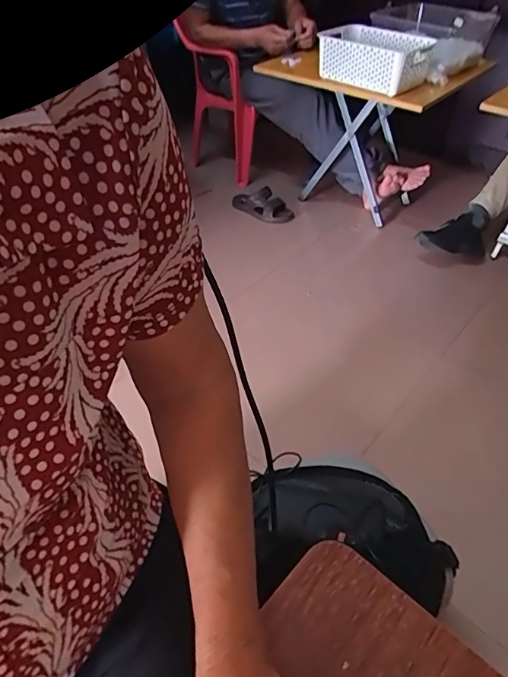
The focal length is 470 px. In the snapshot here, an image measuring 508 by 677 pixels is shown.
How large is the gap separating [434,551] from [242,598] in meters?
0.419

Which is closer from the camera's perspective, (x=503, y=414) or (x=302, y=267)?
(x=503, y=414)

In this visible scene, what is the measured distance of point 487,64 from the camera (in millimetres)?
1767

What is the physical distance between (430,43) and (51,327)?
61.60 inches

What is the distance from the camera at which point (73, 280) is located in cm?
22.3

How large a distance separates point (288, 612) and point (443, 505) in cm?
160.8

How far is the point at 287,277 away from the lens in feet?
7.016

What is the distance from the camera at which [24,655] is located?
0.269 meters

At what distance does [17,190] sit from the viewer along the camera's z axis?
18.1 cm

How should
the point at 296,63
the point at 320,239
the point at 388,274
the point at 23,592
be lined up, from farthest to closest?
the point at 320,239
the point at 388,274
the point at 296,63
the point at 23,592

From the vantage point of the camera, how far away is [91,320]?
0.237 meters

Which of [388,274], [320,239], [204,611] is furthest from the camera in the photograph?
[320,239]

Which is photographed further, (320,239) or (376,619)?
(320,239)

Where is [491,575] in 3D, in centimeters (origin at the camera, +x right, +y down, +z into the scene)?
(81.4, 81.1, 162.0)

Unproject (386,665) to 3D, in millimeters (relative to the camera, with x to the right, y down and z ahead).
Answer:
(98, 242, 350)

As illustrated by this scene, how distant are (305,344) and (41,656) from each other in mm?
1862

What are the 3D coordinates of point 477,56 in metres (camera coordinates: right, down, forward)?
(0.806, -1.014, 1.703)

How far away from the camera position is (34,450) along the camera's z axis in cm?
22.8

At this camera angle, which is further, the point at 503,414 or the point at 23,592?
the point at 503,414

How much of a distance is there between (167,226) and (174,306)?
0.171ft

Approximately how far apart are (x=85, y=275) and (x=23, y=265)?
0.101ft

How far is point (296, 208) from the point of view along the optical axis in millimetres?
2070

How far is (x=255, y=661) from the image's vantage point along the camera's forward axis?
29.4 cm
